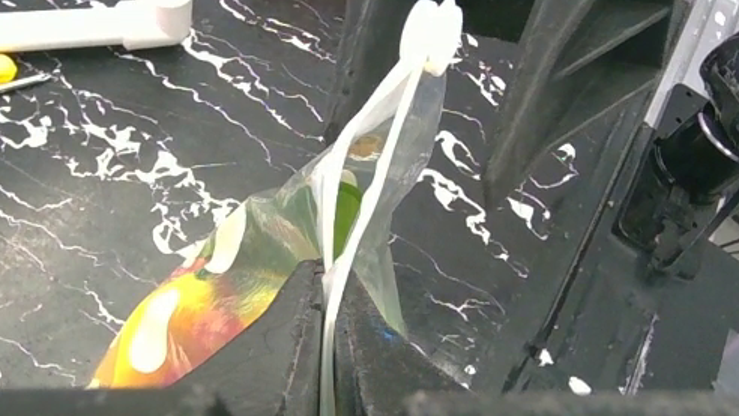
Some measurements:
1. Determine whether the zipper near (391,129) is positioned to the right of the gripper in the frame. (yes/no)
Yes
